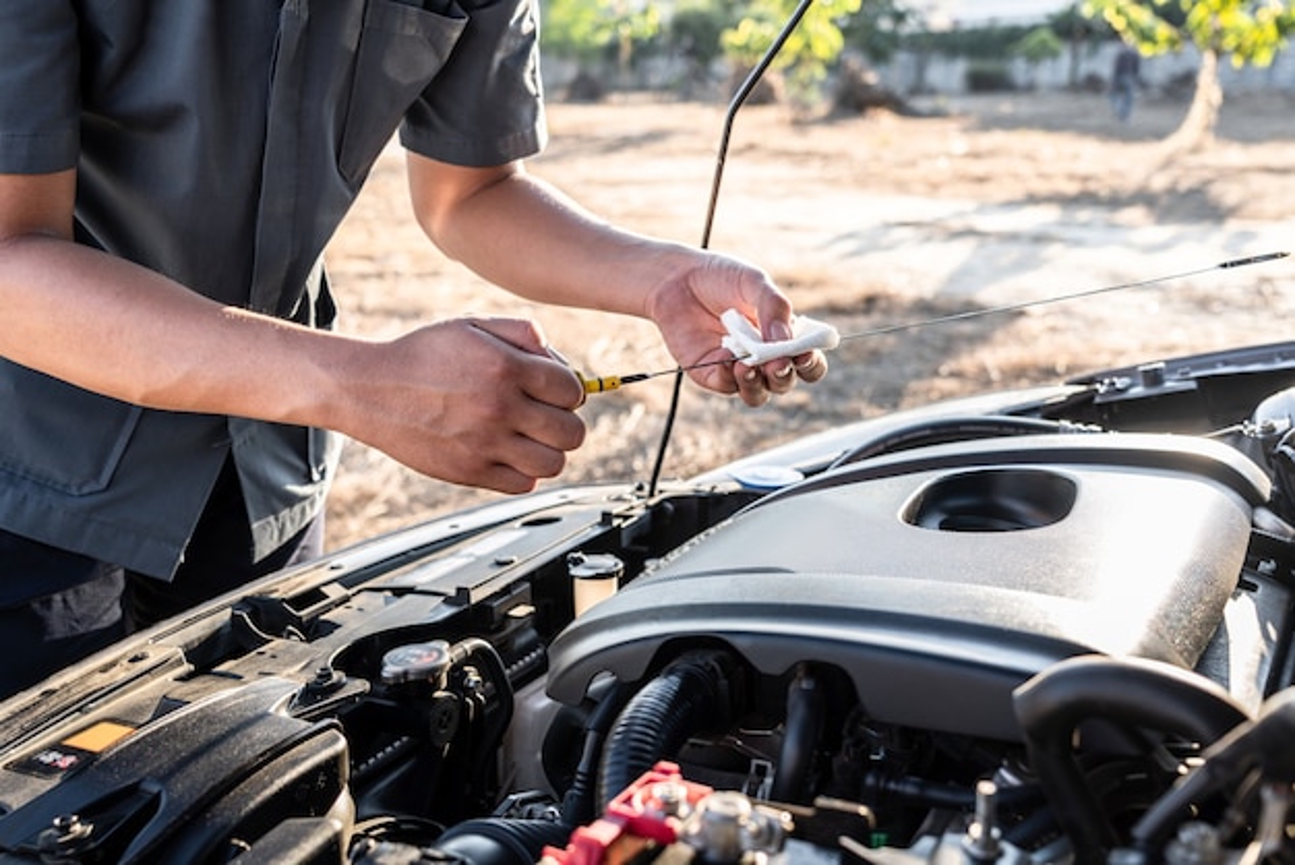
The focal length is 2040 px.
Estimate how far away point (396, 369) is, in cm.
115.7
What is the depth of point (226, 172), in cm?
134.7
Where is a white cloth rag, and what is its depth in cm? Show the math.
Position in the image: (778, 348)
Edge pixels: (720, 340), (838, 338)
Apparent size = sqrt((838 - 720)^2 + (340 - 338)^2) = 118 px
Real size: about 7.7 cm
Distance from the camera = focal length * real size / apparent size = 2040 * 7.7 / 118 = 133.1 cm
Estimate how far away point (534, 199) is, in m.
1.550
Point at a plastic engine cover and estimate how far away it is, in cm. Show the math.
Position in the image: (952, 572)
Edge pixels: (561, 634), (1244, 528)
Apparent size = sqrt((1244 - 561)^2 + (634 - 528)^2) = 691 px
Real size: about 37.4 cm
Distance from the camera = focal length * real size / apparent size = 2040 * 37.4 / 691 = 110.4 cm
